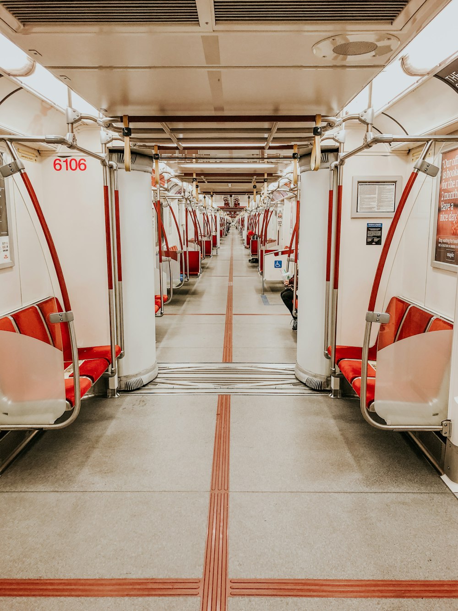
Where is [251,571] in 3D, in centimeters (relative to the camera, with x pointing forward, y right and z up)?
(224, 11, -132)

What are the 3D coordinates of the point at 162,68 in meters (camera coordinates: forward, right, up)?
(2.46, -0.36, 1.29)

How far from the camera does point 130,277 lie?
14.8ft

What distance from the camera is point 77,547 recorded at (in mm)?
2422

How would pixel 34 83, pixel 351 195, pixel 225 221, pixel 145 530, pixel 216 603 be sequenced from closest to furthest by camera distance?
pixel 216 603
pixel 145 530
pixel 34 83
pixel 351 195
pixel 225 221

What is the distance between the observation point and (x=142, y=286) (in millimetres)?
4664

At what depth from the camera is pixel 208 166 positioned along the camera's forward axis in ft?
21.2

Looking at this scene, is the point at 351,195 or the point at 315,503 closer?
the point at 315,503

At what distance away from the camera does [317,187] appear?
438cm

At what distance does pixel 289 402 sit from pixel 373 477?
52.9 inches

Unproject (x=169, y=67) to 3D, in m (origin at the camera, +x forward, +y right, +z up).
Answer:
(2.46, -0.32, 1.29)

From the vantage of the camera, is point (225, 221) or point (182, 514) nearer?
point (182, 514)

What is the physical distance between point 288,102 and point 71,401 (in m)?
2.62

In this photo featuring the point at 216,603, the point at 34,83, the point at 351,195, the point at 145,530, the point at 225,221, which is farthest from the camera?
the point at 225,221

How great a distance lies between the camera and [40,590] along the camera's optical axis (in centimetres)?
213

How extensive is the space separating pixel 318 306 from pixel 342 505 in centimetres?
219

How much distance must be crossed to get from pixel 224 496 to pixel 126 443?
1.07 meters

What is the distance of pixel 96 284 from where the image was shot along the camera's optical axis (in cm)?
454

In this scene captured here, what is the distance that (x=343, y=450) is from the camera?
11.3 feet

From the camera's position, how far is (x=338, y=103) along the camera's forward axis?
125 inches

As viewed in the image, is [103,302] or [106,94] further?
[103,302]

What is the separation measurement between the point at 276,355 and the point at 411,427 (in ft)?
9.32

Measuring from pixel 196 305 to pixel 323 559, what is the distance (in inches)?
282
